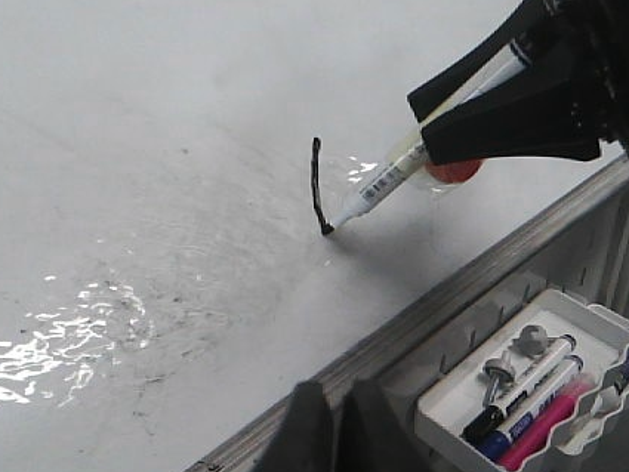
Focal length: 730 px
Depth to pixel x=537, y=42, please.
0.302 m

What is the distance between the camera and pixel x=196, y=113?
0.344 m

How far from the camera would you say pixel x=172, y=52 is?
0.343 m

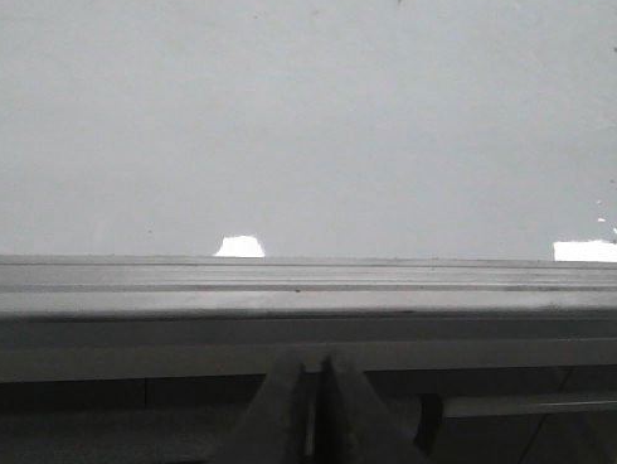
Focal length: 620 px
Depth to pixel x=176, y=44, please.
0.208 m

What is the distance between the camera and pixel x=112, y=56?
0.204 m

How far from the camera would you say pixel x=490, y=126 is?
0.230 m

